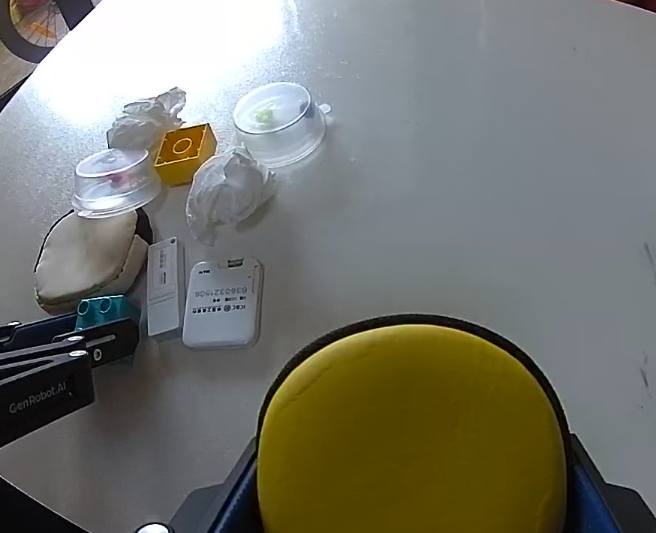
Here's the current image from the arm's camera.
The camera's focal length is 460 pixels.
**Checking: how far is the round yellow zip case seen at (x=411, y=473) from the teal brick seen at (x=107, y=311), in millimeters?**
About 188 millimeters.

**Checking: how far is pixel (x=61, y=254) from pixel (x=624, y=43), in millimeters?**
About 463 millimeters.

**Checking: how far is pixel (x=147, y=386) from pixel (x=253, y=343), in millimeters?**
About 63 millimeters.

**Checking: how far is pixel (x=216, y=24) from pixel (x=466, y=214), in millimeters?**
About 318 millimeters.

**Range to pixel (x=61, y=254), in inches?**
About 10.1 inches.

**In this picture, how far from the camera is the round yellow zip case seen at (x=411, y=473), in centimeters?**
About 8.6 centimeters.

